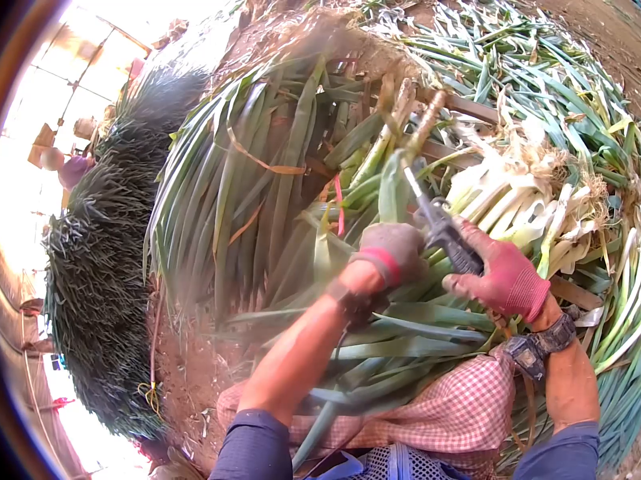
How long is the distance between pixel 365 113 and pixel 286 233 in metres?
0.319

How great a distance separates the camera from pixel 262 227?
47.3 centimetres

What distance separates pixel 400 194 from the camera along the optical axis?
1.456 feet

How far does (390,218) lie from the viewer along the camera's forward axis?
1.287ft

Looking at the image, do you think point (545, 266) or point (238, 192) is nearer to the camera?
point (545, 266)

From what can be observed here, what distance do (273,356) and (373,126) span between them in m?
0.458

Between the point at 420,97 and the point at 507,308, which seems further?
the point at 420,97

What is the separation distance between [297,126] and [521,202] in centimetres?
45.5

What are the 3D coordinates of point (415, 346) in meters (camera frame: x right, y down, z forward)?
(0.123, 0.143, 0.287)

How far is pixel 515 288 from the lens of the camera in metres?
0.192

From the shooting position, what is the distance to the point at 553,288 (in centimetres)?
32.2

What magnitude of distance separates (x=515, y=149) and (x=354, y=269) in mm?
419

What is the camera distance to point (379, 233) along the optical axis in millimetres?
323

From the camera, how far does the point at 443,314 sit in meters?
0.298

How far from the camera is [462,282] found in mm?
243

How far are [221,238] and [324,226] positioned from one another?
0.206m

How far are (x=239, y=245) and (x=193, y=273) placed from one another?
4.68 inches

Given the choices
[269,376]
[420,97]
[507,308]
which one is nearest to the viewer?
[507,308]

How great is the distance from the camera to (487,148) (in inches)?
14.81

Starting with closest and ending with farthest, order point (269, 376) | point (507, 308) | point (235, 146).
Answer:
1. point (507, 308)
2. point (269, 376)
3. point (235, 146)

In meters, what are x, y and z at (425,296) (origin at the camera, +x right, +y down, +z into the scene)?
(0.174, 0.096, 0.378)

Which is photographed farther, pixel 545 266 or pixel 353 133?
pixel 353 133

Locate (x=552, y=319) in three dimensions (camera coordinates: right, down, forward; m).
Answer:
(0.243, 0.087, 0.163)
